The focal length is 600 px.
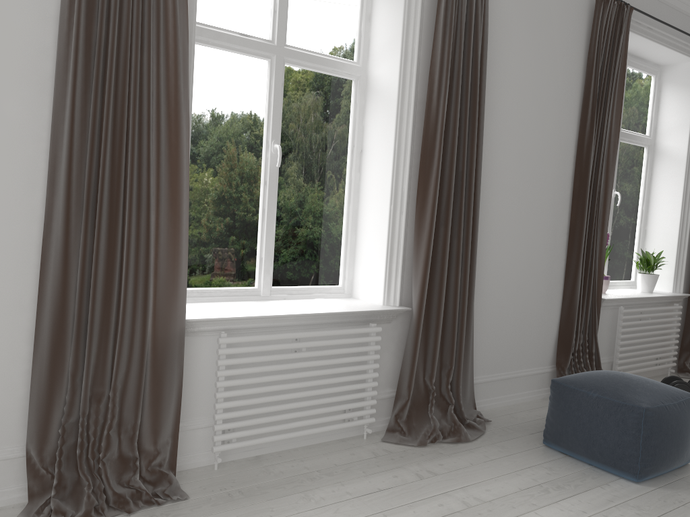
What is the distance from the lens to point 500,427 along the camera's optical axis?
341cm

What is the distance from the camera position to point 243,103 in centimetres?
299

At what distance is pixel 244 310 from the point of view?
2767 millimetres

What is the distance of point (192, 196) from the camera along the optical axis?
114 inches

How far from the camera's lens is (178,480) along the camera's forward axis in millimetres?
2498

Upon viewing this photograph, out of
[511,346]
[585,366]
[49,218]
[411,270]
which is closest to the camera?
[49,218]

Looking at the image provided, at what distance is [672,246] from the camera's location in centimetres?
506

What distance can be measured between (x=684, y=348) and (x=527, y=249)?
87.5 inches

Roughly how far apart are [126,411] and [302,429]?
929mm

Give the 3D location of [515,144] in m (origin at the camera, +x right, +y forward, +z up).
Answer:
(1.04, 3.67, 0.70)

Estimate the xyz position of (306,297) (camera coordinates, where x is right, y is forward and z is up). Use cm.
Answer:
(-21, 328, -22)

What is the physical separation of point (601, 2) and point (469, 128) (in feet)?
5.03

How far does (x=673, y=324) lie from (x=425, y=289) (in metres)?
2.84

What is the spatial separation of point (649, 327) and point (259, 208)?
3.27 m

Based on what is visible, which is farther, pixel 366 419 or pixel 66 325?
pixel 366 419

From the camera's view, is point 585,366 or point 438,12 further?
point 585,366

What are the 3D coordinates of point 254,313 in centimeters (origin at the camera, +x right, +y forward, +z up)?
(-41, 271, -25)

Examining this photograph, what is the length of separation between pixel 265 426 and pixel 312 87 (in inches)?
69.8

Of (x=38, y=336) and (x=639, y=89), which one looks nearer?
(x=38, y=336)

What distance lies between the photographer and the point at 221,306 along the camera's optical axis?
2.83 meters

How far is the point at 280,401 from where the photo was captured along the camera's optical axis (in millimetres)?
2872

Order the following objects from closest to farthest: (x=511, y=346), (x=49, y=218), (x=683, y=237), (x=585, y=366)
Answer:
1. (x=49, y=218)
2. (x=511, y=346)
3. (x=585, y=366)
4. (x=683, y=237)

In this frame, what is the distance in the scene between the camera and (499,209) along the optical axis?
3.64 m
